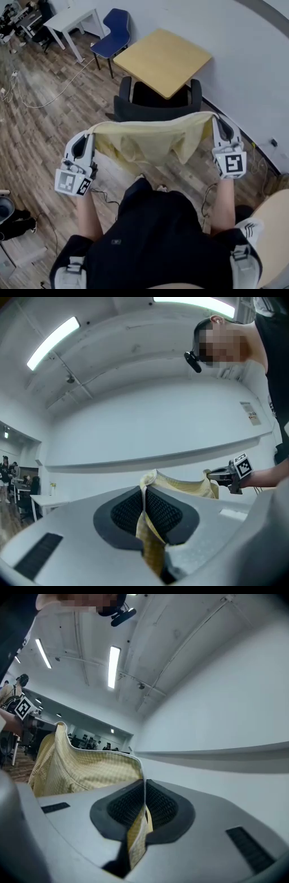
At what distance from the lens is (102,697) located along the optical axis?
3275mm

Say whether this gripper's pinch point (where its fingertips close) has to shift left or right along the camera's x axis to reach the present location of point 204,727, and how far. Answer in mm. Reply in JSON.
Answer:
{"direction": "right", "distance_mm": 618}

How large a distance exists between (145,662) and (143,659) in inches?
3.42

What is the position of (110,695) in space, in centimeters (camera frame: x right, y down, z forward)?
(-152.2, -191.2, 340.8)

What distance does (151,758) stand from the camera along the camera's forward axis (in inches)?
80.15

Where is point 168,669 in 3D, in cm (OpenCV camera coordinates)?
(50.6, -148.3, 148.7)

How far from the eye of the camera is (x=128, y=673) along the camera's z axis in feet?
6.558

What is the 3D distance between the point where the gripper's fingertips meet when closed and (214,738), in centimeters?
80.4

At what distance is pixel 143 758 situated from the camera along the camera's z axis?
2.509 m

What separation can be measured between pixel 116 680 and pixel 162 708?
1765 mm

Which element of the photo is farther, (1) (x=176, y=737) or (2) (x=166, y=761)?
(2) (x=166, y=761)

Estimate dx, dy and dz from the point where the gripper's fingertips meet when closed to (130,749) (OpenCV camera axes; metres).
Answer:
(-0.613, 0.395, 3.496)

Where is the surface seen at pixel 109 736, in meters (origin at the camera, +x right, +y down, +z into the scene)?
(-2.156, -0.156, 5.092)

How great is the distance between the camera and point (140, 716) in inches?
149.70

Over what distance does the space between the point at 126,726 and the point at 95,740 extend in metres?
2.560

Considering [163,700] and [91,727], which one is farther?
[91,727]

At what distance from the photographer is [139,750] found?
8.623 ft

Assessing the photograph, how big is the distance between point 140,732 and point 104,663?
2.744 metres

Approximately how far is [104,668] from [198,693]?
2.892 metres

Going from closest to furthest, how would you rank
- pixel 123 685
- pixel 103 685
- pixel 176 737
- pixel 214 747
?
pixel 214 747 → pixel 176 737 → pixel 123 685 → pixel 103 685

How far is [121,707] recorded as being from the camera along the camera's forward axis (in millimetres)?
3537

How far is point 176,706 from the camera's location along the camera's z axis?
1.445 m

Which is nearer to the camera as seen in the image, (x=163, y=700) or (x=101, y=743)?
(x=163, y=700)

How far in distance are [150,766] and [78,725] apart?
204.58 inches

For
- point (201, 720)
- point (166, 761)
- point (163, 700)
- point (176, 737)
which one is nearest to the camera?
point (201, 720)

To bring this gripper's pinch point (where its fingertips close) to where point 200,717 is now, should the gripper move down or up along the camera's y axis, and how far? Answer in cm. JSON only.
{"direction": "up", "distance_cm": 29.3}

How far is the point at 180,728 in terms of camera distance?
1136 mm
